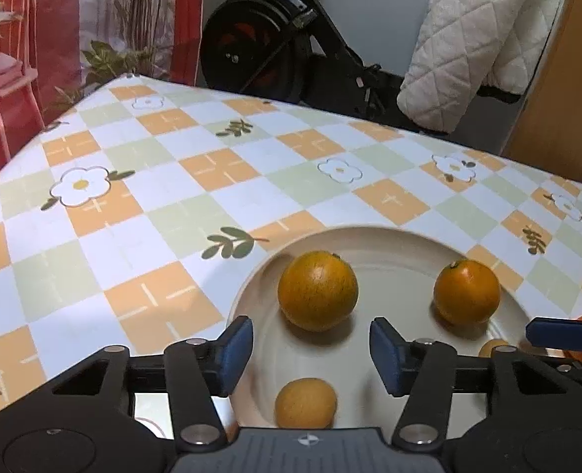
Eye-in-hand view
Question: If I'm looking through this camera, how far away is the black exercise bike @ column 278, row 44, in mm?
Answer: 1072 mm.

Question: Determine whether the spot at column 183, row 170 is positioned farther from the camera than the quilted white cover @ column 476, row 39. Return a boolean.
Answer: False

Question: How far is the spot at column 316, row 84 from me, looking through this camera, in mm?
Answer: 1149 mm.

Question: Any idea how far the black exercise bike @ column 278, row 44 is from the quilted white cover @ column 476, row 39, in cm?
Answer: 64.5 cm.

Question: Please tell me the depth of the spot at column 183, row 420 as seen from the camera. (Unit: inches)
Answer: 2.6 in.

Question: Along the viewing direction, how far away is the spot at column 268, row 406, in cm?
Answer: 16.4 cm.

